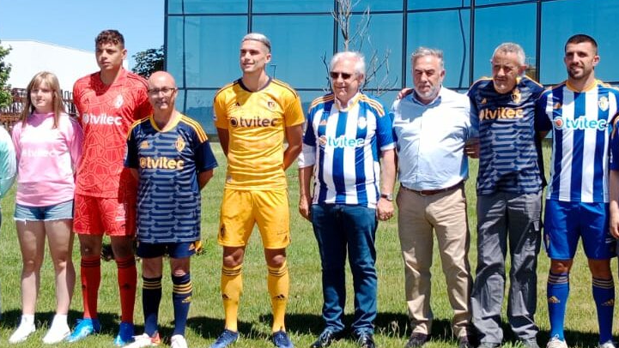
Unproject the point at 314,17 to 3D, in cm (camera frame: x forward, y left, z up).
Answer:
(2966, -17, 508)

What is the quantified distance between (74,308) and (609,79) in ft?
66.1

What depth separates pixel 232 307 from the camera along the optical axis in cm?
666

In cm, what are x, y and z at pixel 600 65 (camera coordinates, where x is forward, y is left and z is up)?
(2459, -794, 295)

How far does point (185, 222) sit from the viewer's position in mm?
6373

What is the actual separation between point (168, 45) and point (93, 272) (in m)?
25.3

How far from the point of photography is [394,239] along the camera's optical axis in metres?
12.7

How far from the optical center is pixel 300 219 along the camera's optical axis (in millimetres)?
14746

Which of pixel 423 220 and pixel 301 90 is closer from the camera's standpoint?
pixel 423 220

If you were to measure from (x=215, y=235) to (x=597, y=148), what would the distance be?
855 cm

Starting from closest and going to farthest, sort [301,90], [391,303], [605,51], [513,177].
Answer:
[513,177]
[391,303]
[605,51]
[301,90]

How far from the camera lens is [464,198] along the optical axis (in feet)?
21.2

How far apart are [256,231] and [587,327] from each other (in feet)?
24.5

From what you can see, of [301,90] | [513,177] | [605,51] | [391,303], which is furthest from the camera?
[301,90]

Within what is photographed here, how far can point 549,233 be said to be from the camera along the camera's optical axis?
20.2ft

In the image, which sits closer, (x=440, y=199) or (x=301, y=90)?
(x=440, y=199)

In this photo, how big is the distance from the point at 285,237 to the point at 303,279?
3493mm

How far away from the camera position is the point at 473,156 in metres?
6.59

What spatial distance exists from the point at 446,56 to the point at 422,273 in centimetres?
2220

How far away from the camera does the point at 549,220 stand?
20.2 ft

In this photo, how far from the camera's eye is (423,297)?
6.51 metres

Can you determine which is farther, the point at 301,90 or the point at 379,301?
the point at 301,90

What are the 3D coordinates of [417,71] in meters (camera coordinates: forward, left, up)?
(6.24, -0.74, 0.70)
